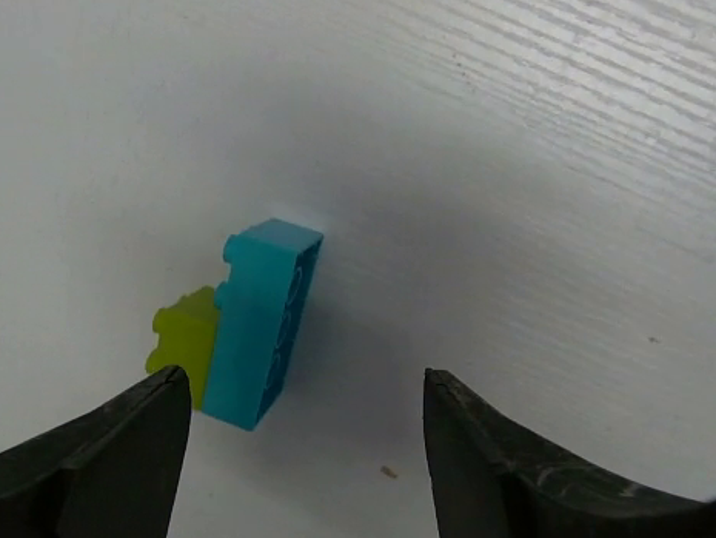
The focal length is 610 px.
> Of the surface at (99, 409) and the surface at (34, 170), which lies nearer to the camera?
The surface at (99, 409)
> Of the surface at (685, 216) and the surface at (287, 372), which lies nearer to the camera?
The surface at (685, 216)
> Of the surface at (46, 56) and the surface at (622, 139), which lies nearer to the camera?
The surface at (622, 139)
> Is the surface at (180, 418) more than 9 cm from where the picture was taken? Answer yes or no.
Yes
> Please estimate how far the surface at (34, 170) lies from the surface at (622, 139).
20.5 cm
